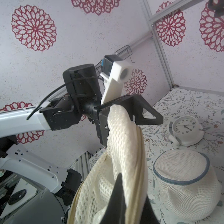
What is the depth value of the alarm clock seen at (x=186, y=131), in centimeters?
The depth is 48.7 centimeters.
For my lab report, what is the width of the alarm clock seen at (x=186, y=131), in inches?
About 5.1 inches, judging by the image.
